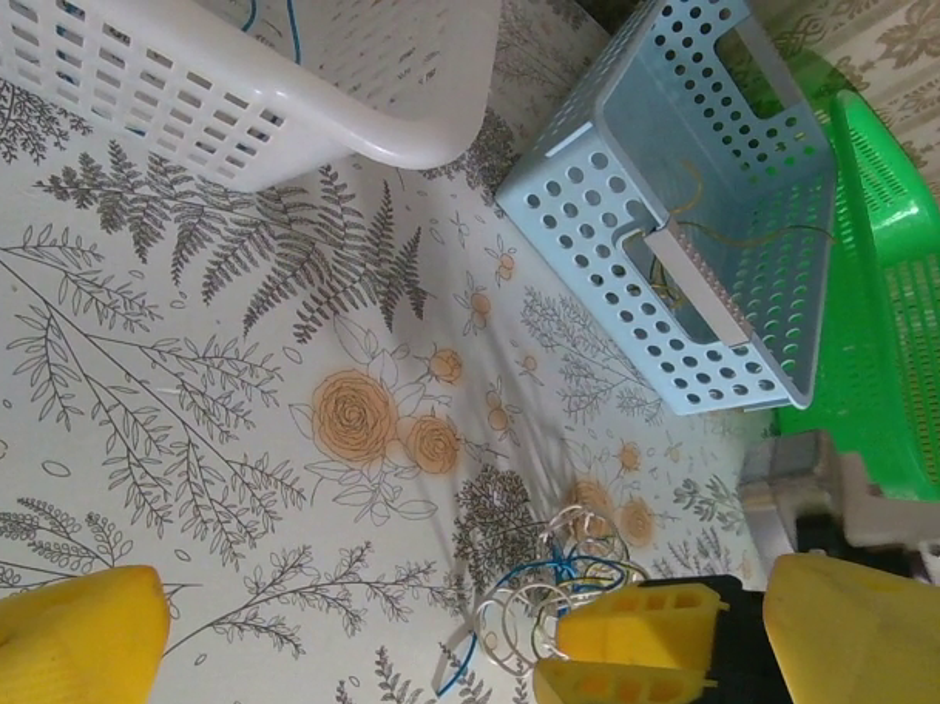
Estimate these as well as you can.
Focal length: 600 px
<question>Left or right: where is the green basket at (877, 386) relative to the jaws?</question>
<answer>It's right for the green basket at (877, 386).</answer>
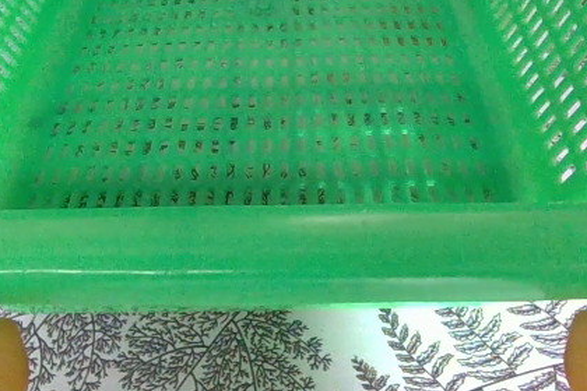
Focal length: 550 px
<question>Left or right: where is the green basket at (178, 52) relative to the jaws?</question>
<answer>It's left for the green basket at (178, 52).</answer>
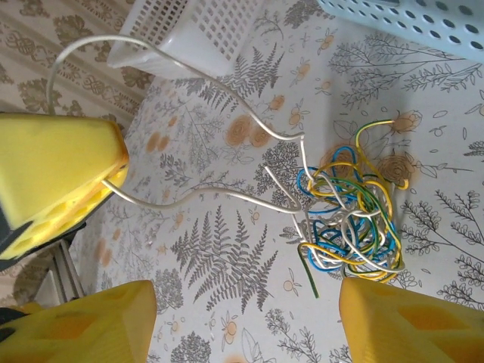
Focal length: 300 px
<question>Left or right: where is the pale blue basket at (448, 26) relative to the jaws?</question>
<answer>It's right for the pale blue basket at (448, 26).</answer>
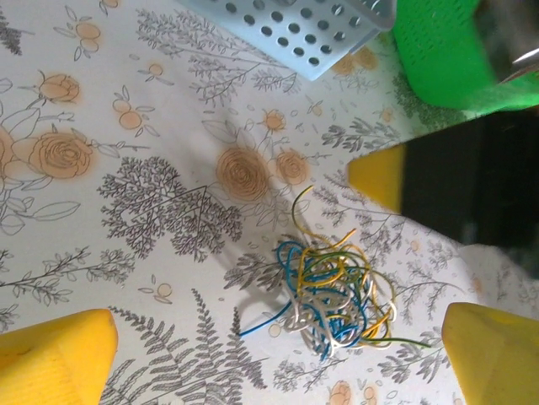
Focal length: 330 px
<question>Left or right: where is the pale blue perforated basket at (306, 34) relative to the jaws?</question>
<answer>It's right for the pale blue perforated basket at (306, 34).</answer>
